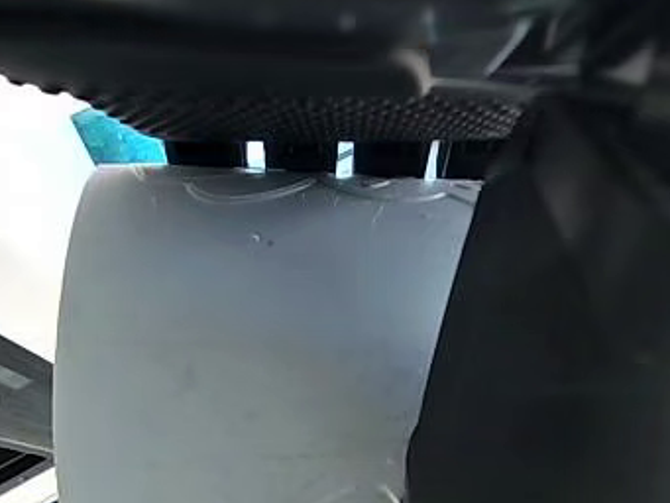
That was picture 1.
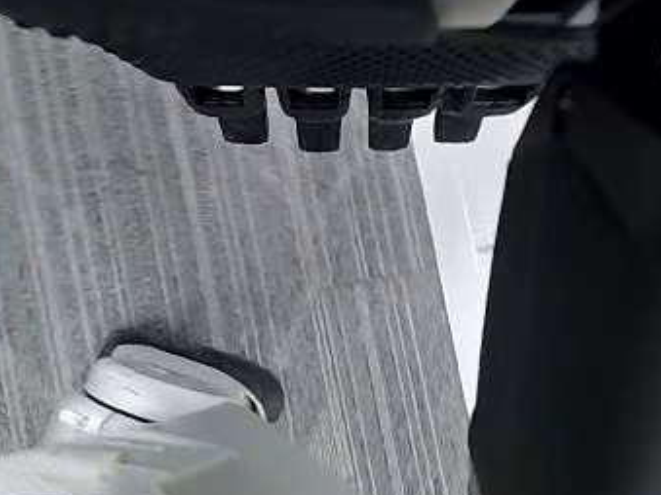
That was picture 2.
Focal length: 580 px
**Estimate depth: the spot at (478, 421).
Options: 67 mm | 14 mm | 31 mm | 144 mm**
67 mm

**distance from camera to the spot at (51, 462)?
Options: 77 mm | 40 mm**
77 mm

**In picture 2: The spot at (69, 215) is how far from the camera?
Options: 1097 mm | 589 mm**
589 mm

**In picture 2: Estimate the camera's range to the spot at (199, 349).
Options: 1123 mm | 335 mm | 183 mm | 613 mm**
613 mm

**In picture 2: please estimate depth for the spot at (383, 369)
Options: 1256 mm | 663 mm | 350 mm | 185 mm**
663 mm

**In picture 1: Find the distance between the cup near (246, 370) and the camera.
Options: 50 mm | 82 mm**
82 mm

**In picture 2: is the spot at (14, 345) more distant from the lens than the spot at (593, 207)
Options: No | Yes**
Yes

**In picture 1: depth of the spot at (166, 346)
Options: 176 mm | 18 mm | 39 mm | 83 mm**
83 mm

